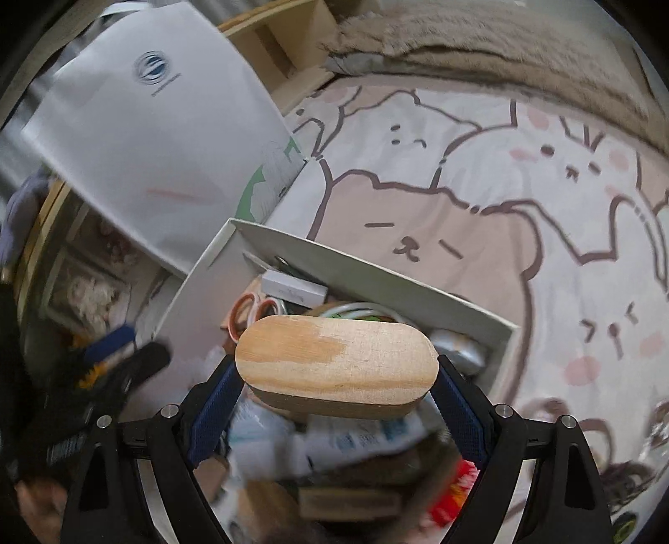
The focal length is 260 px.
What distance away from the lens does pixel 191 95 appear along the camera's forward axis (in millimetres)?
191

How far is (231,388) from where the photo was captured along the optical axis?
0.095 metres

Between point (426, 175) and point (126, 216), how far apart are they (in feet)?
1.243

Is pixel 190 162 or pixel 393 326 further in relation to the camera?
pixel 190 162

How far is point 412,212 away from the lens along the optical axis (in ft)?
0.990

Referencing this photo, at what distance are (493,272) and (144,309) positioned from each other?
568mm

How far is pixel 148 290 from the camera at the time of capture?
41.4cm

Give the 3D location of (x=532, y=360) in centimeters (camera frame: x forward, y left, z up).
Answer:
(18.7, -18.6, -6.9)

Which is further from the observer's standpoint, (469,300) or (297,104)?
(297,104)

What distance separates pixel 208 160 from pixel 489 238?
1.108ft

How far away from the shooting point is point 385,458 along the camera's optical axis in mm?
153

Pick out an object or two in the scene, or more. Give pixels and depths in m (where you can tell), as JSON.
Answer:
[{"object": "red packet", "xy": [455, 490]}, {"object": "oblong wooden block", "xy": [336, 356], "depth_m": 0.100}, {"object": "white paper bag", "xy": [154, 138], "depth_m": 0.186}]

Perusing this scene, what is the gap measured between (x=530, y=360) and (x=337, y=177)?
35.0cm

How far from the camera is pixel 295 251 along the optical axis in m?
0.220

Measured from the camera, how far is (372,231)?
12.20 inches

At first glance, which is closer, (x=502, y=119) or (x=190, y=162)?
(x=190, y=162)

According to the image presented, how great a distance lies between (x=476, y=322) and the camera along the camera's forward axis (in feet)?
0.468

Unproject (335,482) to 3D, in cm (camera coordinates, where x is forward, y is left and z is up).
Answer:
(15.3, 0.1, -14.5)
